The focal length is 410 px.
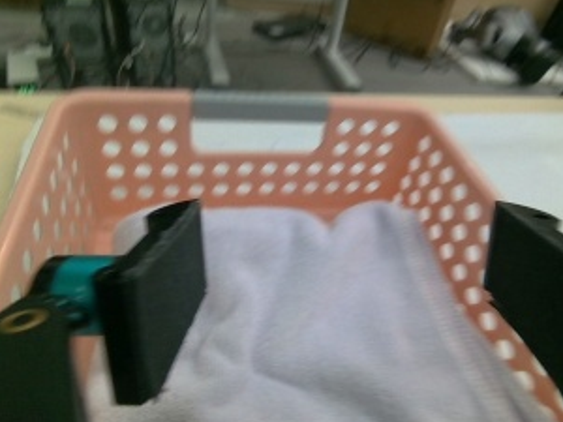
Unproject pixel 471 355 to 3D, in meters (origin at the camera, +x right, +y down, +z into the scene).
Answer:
(0.099, 0.075, 0.205)

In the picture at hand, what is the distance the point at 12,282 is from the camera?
14.1cm

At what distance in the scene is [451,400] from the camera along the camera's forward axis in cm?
19.6

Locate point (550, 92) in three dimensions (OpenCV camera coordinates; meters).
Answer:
(1.463, -0.642, 2.103)

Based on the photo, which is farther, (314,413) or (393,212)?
(393,212)

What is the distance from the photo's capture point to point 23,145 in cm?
32.8

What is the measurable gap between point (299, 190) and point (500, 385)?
0.163 metres

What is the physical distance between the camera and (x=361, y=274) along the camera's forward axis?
0.250 m

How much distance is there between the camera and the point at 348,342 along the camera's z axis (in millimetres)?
216

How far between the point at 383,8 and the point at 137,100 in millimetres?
2303

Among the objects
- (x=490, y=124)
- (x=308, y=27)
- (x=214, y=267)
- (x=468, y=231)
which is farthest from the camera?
(x=308, y=27)

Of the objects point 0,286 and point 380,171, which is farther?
point 380,171

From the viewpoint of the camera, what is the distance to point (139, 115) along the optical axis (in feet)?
0.743

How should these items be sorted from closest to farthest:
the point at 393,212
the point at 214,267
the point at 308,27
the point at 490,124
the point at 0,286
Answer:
1. the point at 0,286
2. the point at 214,267
3. the point at 393,212
4. the point at 490,124
5. the point at 308,27

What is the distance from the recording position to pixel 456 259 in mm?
222

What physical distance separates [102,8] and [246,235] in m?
1.358

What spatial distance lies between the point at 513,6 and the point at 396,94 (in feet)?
5.208

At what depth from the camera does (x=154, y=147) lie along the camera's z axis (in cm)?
24.0

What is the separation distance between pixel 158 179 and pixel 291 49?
199.7 centimetres

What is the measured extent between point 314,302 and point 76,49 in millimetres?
1417

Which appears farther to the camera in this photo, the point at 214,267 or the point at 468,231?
the point at 214,267

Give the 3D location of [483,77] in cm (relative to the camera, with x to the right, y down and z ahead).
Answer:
(109.1, -72.0, 211.9)

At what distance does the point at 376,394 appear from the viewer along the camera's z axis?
0.197 metres
